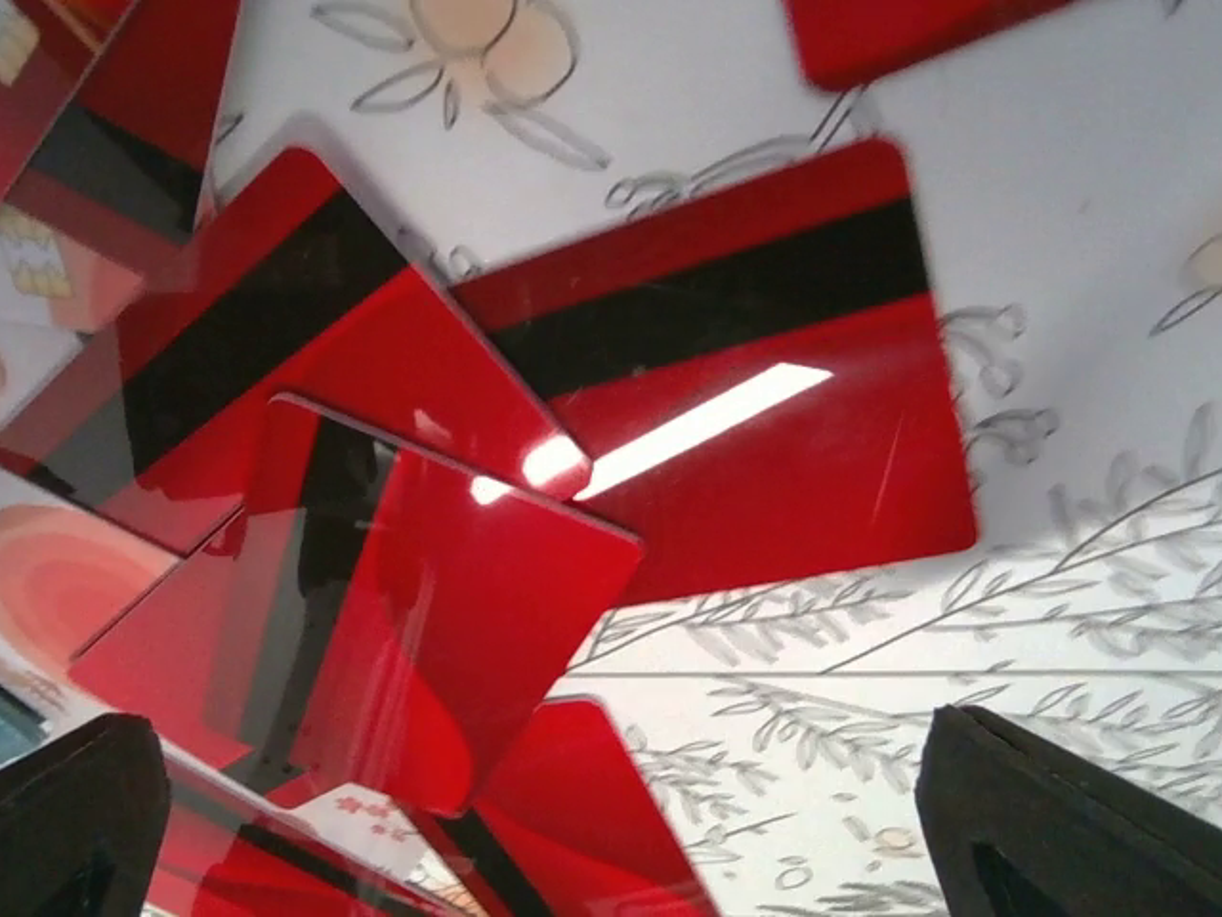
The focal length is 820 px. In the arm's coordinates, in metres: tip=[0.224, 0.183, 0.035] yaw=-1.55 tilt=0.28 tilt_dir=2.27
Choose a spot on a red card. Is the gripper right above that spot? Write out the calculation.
Red card: pixel (718, 335)
Spot straight below the gripper: (595, 587)
Gap right in the image: about 0.014 m
Gap up in the image: about 0.041 m
Image right, in the arm's axes = (cos(yaw), sin(yaw)) = (cos(-1.55), sin(-1.55)) = (0.021, -1.000)
Image up, in the arm's axes = (-sin(yaw), cos(yaw)) = (1.000, 0.021)
Move = gap right * image right + gap up * image up = 0.014 * (0.021, -1.000) + 0.041 * (1.000, 0.021) = (0.041, -0.013) m
New position = tip + move = (0.224, 0.183) + (0.041, -0.013) = (0.265, 0.170) m
Length of the move = sqrt(0.041^2 + (-0.013)^2) = 0.043 m
Lined up (within 0.02 m)? 0.043 >= 0.02, so no
